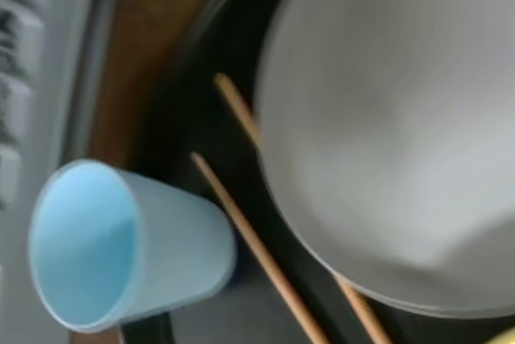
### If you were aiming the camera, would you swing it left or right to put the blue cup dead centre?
Left

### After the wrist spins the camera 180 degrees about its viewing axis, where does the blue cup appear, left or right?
Right

